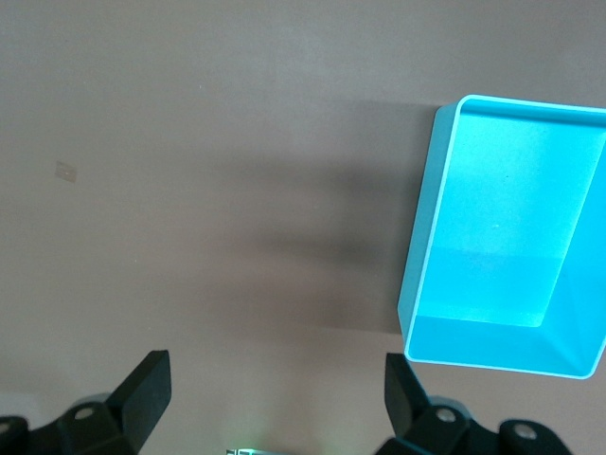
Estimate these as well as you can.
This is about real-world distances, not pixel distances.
the spot at pixel (133, 219) to the spot at pixel (261, 245) straight line: 18.8 cm
depth reading for the box at (421, 246): 45.2 cm
the spot at pixel (140, 84) range from camera: 47.0 cm
